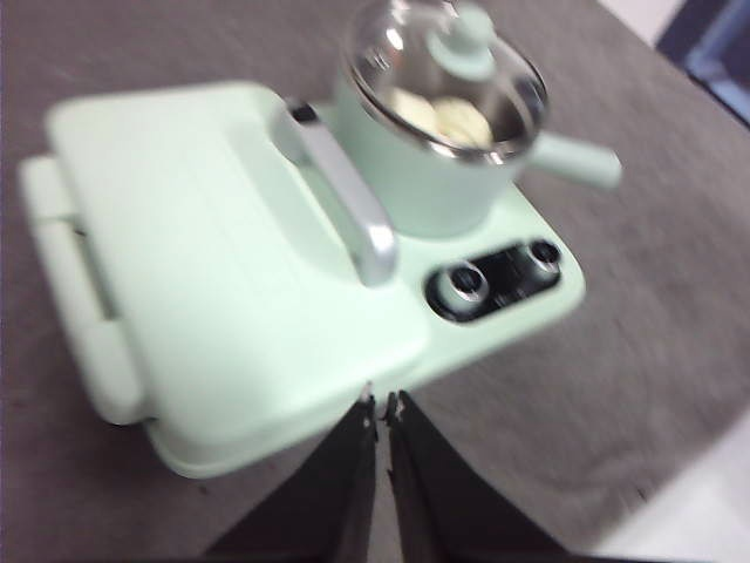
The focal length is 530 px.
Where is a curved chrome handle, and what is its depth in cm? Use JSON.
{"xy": [300, 135], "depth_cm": 34.5}
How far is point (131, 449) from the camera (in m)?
0.324
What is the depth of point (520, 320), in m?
0.395
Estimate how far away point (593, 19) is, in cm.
86.1
